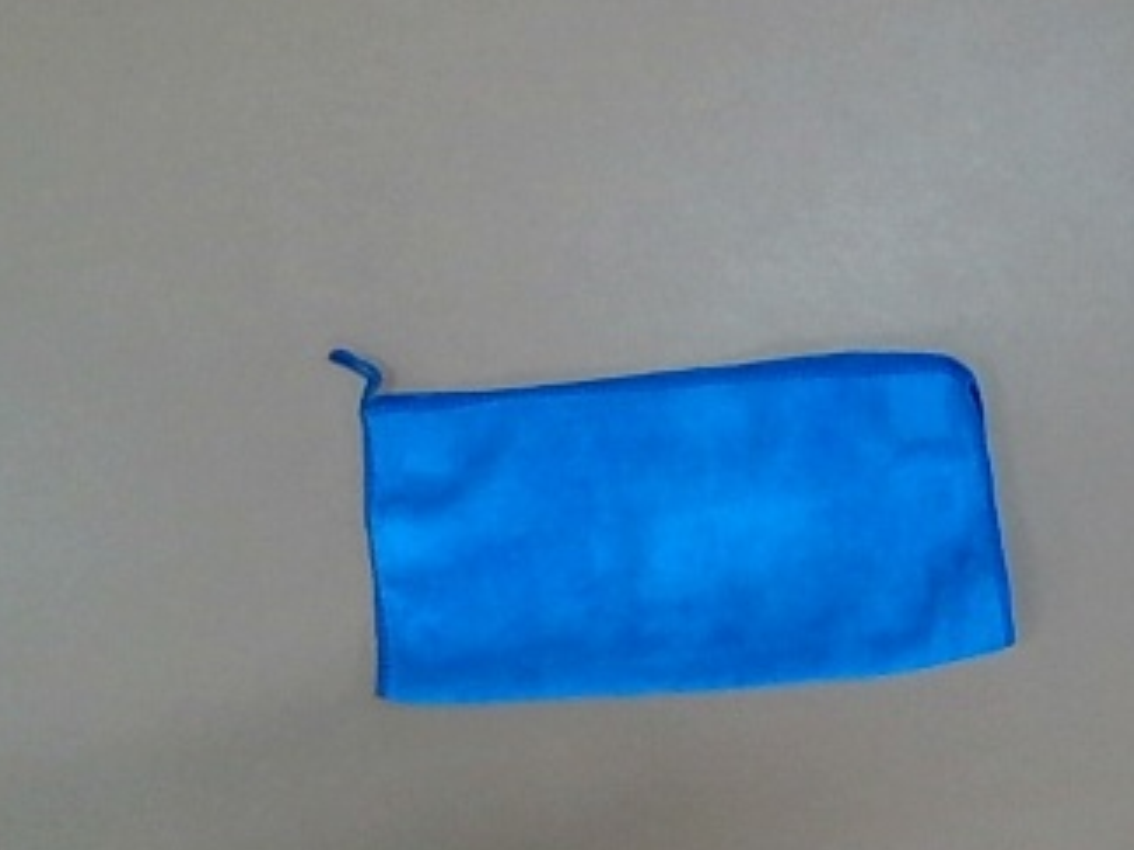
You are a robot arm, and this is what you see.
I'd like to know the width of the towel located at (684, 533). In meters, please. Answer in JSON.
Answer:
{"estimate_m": 0.150}
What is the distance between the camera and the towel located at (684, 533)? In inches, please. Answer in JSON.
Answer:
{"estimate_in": 25.2}
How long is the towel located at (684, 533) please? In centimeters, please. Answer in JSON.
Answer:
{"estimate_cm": 29.7}
